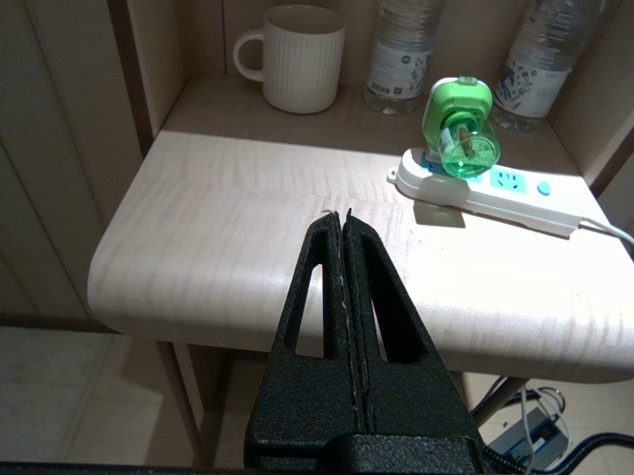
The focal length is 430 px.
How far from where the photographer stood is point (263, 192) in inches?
16.52

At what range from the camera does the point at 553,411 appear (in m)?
1.113

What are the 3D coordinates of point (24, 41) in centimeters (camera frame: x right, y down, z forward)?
(-40.2, -27.1, 58.2)

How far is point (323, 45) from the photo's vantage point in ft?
1.511

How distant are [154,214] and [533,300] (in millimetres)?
332

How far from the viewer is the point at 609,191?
2.630ft

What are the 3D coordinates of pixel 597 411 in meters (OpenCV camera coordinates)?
(0.742, 0.462, 1.154)

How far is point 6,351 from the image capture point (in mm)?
1083

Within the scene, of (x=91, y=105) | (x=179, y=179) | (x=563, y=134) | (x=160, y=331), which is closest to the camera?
(x=160, y=331)

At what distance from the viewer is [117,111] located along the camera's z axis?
65.4cm

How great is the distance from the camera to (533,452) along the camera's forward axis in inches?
39.46

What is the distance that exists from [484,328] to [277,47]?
34.9 cm

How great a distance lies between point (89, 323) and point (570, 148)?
44.60 inches

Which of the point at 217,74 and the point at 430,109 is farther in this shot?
the point at 217,74

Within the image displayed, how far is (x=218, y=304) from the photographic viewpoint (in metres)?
0.347

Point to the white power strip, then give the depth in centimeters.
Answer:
(500, 198), 40.1 centimeters

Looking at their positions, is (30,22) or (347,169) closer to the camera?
(347,169)

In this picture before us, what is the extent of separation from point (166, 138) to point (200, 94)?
0.098 meters
